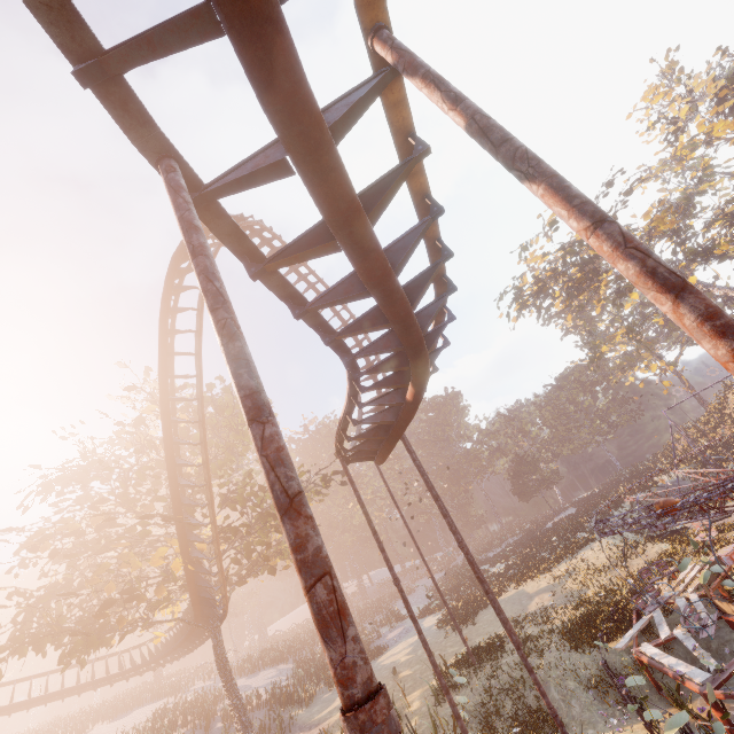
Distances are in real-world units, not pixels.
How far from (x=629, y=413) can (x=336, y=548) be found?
2126 inches

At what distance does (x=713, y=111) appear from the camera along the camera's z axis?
34438mm

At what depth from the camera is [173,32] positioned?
221cm

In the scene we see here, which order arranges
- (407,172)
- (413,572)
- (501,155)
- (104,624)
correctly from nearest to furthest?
(501,155), (407,172), (104,624), (413,572)

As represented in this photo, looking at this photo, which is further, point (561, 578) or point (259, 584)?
point (259, 584)

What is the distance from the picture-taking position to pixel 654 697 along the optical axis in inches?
419

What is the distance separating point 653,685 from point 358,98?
16.4m

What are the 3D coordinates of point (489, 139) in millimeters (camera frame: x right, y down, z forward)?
(778, -1450, 2338)

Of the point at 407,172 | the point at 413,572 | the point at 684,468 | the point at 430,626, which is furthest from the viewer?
the point at 413,572

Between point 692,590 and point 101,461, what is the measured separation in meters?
22.9

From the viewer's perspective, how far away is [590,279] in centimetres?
3512

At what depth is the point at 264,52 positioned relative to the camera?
2135 mm

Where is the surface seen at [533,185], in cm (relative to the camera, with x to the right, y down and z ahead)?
(98, -107, 215)

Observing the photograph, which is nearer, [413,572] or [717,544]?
[717,544]

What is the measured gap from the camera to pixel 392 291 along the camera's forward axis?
4148mm

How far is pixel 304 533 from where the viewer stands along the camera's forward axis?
1.67 meters

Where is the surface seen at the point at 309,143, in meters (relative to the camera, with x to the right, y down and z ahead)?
(-0.41, -1.56, 2.57)

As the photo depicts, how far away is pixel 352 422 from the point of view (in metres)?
8.76

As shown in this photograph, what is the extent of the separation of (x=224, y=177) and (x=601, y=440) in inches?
2952

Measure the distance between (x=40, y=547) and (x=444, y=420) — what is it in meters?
58.8

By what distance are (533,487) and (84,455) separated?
50106mm

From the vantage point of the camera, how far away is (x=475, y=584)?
112ft

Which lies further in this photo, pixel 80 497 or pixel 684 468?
pixel 684 468
